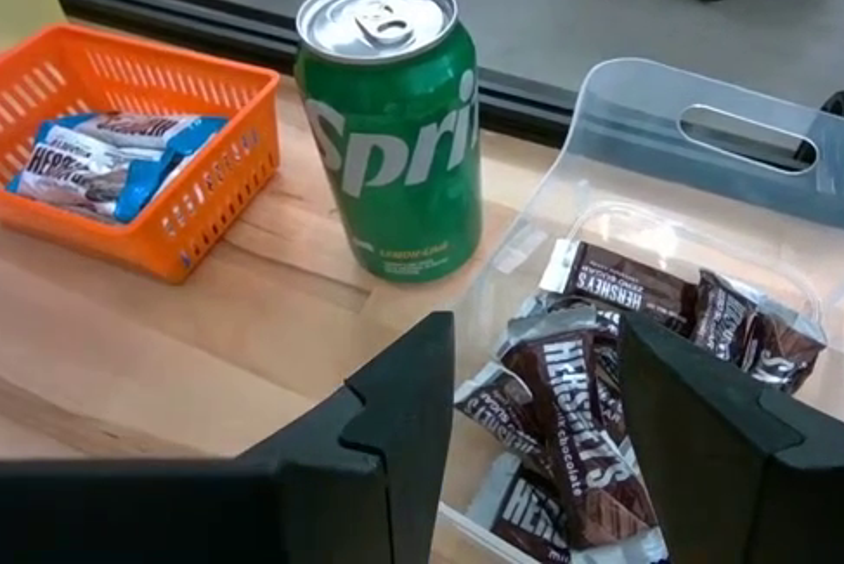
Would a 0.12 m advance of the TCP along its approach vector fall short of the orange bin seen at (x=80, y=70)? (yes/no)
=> Yes
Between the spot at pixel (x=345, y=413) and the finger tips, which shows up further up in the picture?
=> The finger tips
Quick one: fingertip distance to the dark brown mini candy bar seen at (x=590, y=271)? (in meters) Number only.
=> 0.145
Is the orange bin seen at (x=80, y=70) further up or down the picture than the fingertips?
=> Up
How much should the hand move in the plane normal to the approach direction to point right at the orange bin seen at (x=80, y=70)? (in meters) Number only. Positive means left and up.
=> [0.249, 0.039]
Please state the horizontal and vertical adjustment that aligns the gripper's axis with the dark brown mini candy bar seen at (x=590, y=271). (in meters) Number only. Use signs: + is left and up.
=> [-0.030, -0.042]
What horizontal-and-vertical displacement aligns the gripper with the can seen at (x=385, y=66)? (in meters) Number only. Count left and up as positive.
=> [0.046, 0.047]
